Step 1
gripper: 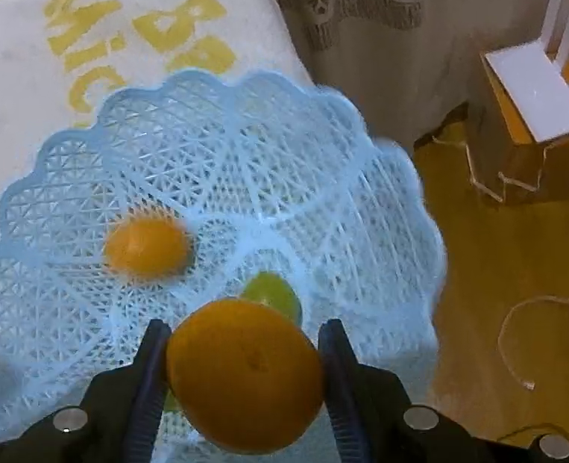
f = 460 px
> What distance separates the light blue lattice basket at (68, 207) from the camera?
~22.6 cm.
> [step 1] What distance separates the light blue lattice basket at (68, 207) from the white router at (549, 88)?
~86.7 cm.
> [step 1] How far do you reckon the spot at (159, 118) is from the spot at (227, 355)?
~16.6 cm.
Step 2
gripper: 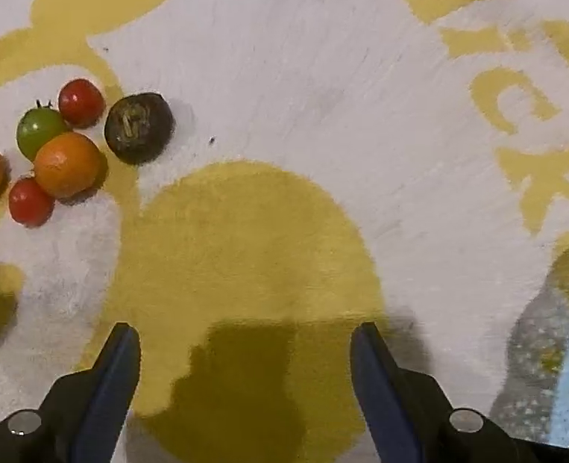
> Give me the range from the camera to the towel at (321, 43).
~24.9 cm.
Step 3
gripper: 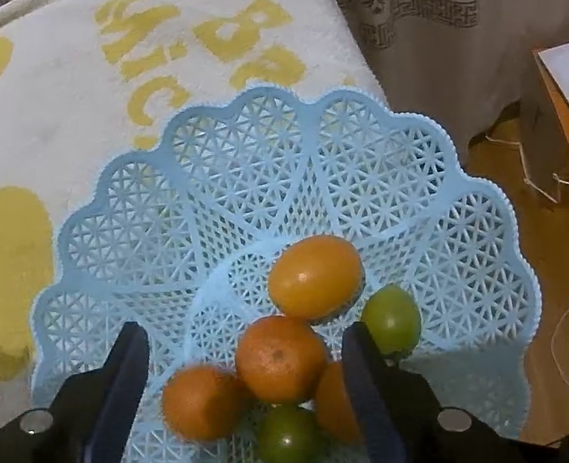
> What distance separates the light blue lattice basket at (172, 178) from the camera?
~22.7 cm.
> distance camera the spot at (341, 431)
~17.0 cm.
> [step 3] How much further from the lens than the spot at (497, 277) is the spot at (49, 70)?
~19.1 cm.
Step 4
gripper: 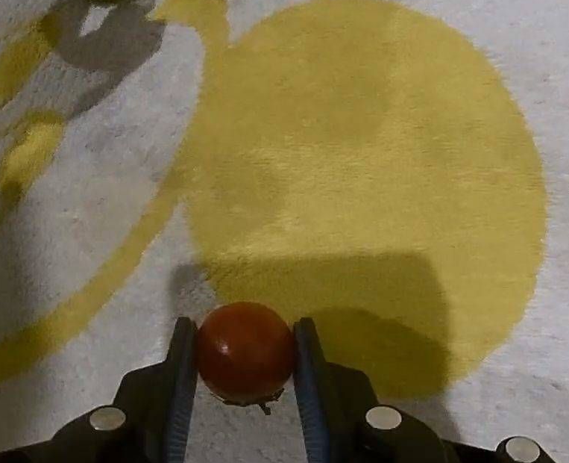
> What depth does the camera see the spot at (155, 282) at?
~16.0 cm.
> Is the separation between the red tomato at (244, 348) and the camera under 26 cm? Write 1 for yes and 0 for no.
1
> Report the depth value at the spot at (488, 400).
~13.2 cm.
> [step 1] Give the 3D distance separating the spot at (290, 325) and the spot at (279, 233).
~12.5 cm.
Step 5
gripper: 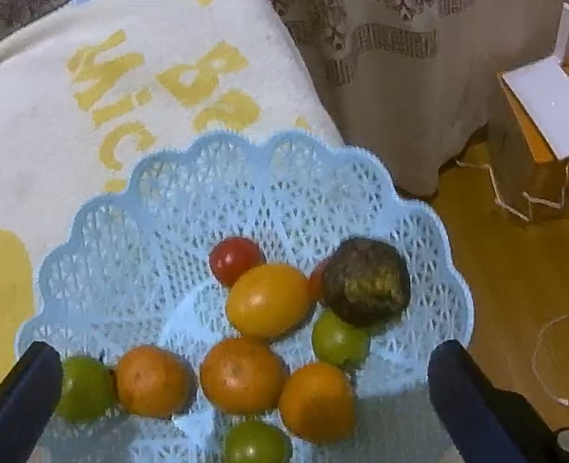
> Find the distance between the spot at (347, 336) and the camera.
~20.4 cm.
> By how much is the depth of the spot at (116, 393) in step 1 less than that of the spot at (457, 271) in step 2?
10.9 cm.
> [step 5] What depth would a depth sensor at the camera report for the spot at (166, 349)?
~24.4 cm.
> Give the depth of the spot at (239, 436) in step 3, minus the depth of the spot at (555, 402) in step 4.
7.5 cm.
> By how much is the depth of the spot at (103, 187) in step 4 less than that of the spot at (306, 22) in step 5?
41.7 cm.
